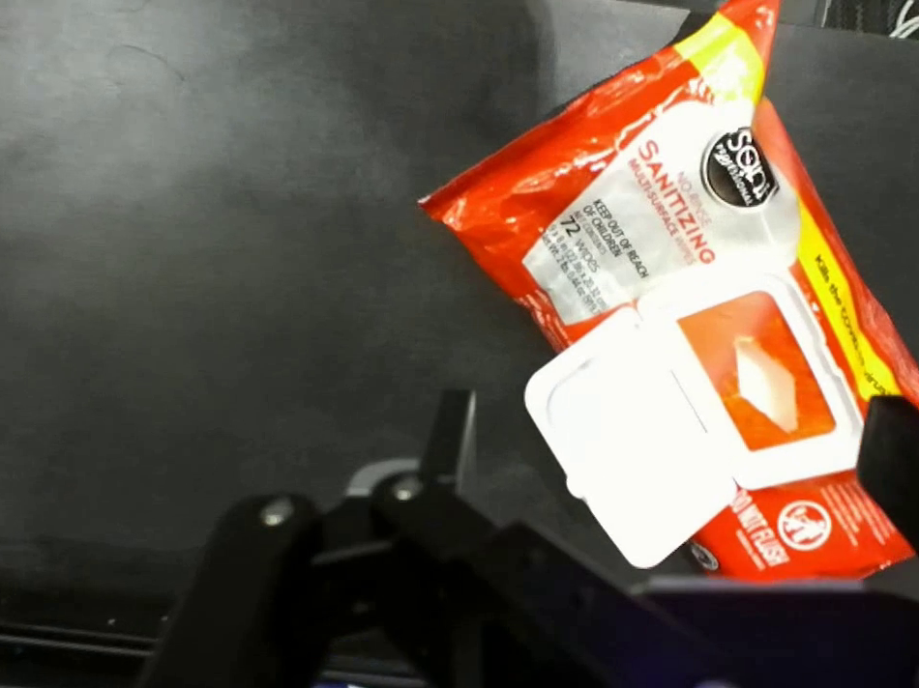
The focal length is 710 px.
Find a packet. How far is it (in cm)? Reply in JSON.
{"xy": [639, 217], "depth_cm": 28.7}
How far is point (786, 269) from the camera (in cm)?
29.8
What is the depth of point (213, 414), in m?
0.34
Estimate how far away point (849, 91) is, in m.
0.33
